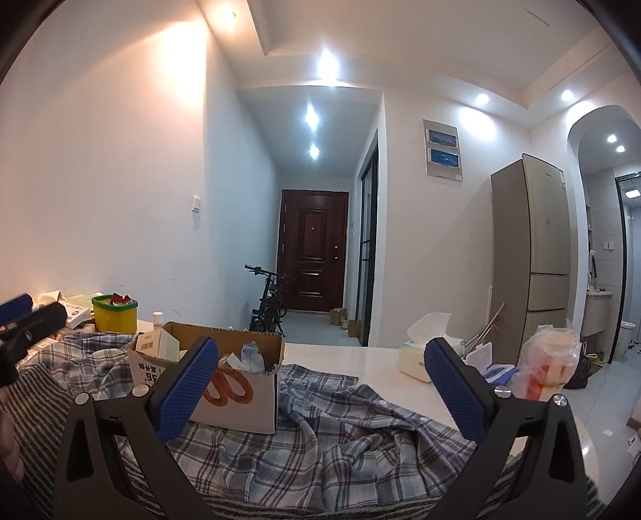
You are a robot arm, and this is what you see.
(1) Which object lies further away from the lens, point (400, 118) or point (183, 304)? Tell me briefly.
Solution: Point (400, 118).
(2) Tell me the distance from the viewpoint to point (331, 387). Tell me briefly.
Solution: Close to 1.3 feet.
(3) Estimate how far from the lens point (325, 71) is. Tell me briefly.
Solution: About 5.0 feet from the camera.
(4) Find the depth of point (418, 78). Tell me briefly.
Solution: 4.8 feet.
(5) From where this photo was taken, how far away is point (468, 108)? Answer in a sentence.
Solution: It's roughly 5.2 feet from the lens.
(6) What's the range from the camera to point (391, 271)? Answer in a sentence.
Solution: It's about 5.4 feet away.
